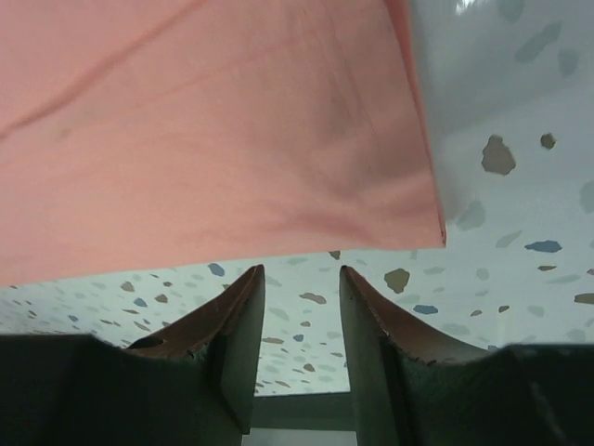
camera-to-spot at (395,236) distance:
7.7 in
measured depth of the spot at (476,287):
8.5 in
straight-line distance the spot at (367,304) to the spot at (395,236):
4.1 in
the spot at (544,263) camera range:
7.4 in
